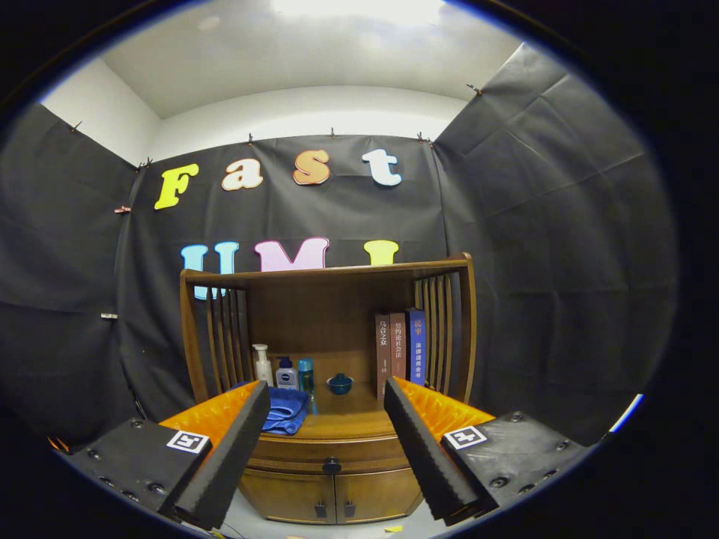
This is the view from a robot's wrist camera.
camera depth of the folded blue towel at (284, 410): 41.2 cm
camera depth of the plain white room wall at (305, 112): 146.4 cm
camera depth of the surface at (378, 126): 151.4 cm
